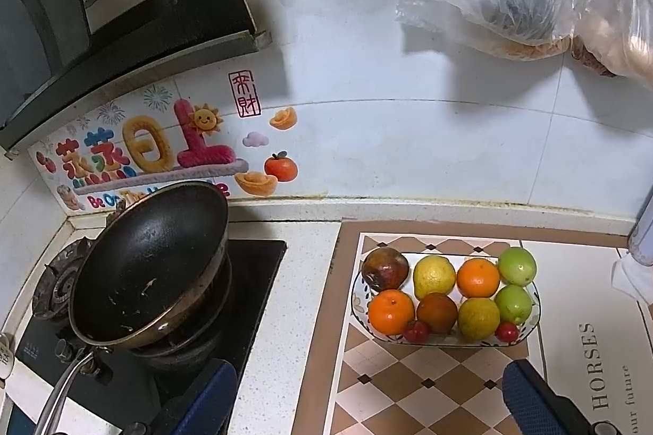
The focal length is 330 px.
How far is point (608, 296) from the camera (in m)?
0.45
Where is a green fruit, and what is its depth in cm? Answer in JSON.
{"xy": [517, 266], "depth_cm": 42.3}
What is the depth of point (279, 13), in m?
0.33
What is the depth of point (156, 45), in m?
0.28
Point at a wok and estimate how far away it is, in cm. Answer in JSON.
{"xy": [151, 266], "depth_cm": 48.4}
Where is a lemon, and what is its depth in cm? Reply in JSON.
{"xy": [434, 275], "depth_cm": 43.6}
